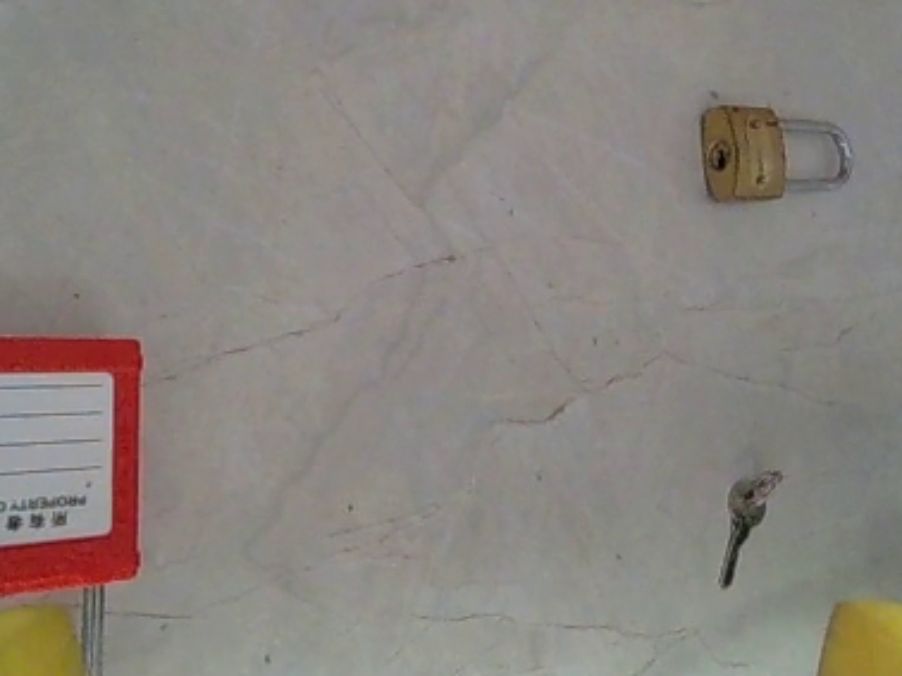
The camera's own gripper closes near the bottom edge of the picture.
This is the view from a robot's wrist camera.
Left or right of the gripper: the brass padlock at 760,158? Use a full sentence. To reach the brass padlock at 760,158, the hand has to go right.
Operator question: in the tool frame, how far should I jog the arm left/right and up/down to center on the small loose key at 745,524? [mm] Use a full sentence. The in-plane displacement from the gripper axis to the small loose key at 745,524 amounts to 97 millimeters right and 125 millimeters down.
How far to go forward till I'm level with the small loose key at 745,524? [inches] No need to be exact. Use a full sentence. The remaining forward travel before the fingers are even with the small loose key at 745,524 is 7 inches.
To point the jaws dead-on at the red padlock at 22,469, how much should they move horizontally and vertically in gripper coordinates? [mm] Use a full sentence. The sideways and vertical offset from the gripper's axis to the red padlock at 22,469 is 74 millimeters left and 26 millimeters down.
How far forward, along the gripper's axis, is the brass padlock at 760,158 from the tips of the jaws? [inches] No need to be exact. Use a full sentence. The forward offset of the brass padlock at 760,158 from the gripper's fingertips along the gripper's axis is 9 inches.
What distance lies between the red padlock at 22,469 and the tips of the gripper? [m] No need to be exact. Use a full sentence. The distance from the fingertips to the red padlock at 22,469 is 0.10 meters.
